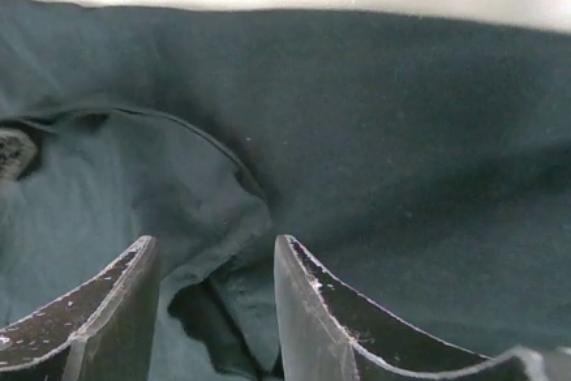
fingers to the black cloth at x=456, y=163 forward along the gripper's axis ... 2cm
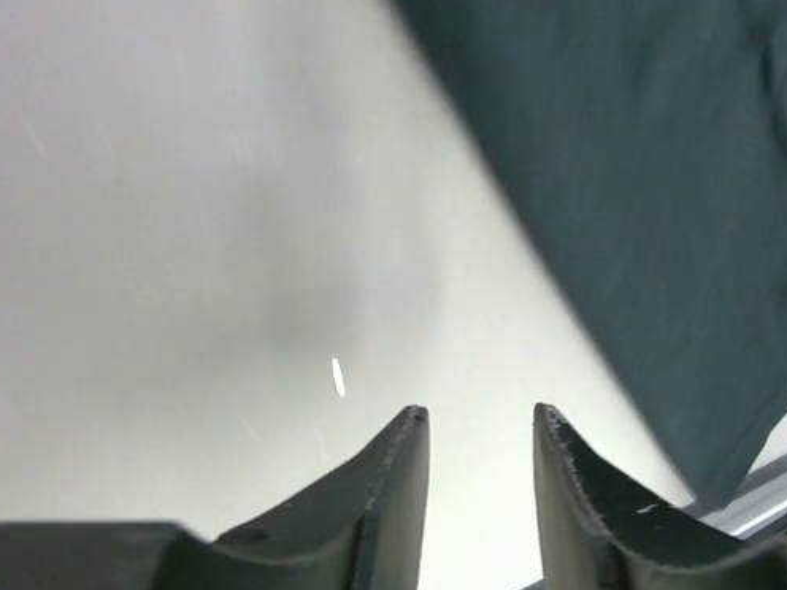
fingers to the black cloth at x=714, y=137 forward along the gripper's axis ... 13cm
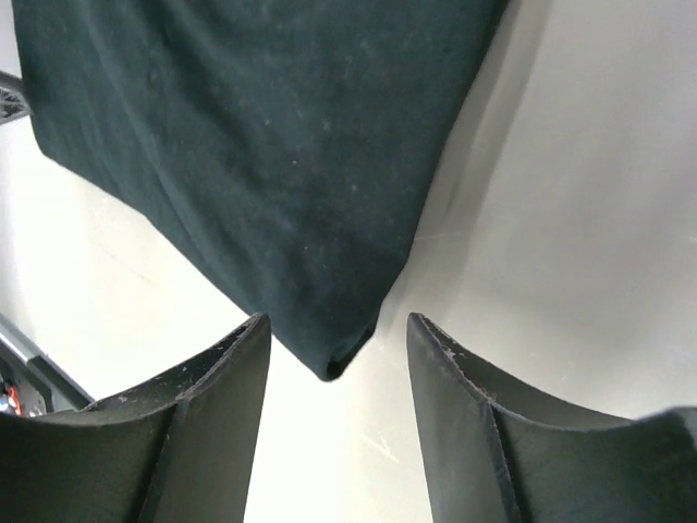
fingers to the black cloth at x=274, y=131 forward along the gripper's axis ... 7cm
